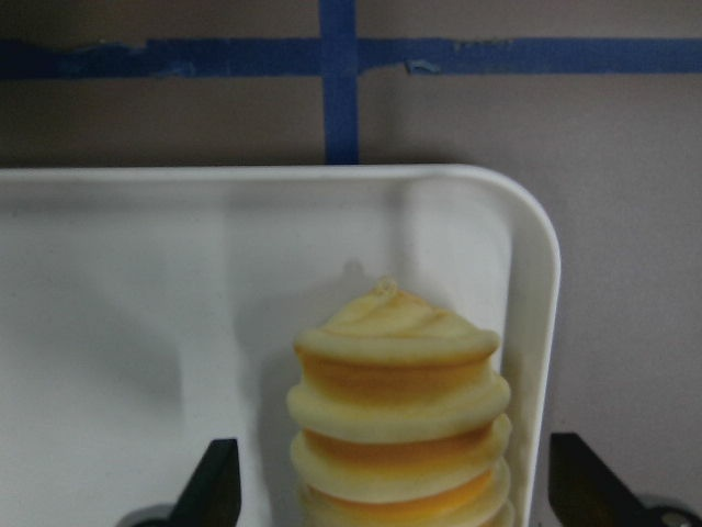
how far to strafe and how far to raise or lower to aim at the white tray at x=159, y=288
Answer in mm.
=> left: 71 and up: 50
